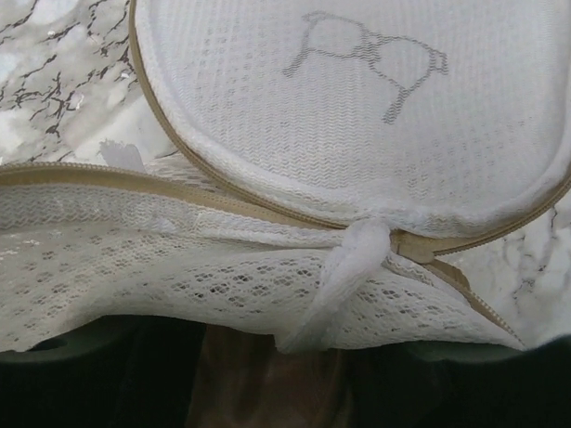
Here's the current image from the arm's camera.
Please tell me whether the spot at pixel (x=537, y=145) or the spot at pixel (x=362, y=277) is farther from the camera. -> The spot at pixel (x=537, y=145) is further away.
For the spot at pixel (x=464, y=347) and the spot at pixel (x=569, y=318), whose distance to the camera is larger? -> The spot at pixel (x=569, y=318) is deeper.
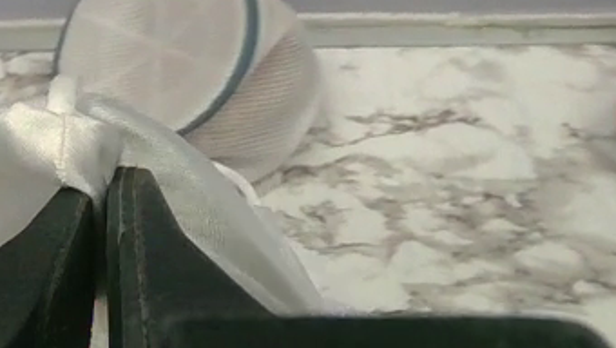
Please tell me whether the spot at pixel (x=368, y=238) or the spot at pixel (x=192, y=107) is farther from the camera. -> The spot at pixel (x=368, y=238) is further away.
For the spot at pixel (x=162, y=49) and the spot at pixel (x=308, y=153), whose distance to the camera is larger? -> The spot at pixel (x=308, y=153) is deeper.
